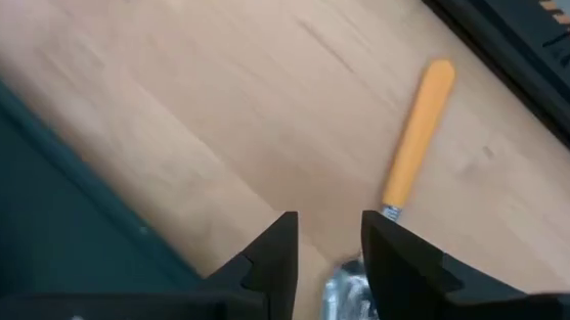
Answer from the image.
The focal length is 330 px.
In this image, the silver bowl at <341, 288> sits on the gripper's right.
Aligning the claw with the orange handle at <415, 135> in the end effector's frame takes 0.063 m right and 0.002 m up.
The fingertips would draw even with the silver bowl at <341, 288> after a forward move of 0.067 m.
Depth-wise, along the approach, the orange handle at <415, 135> lies in front of the fingers by 0.102 m.
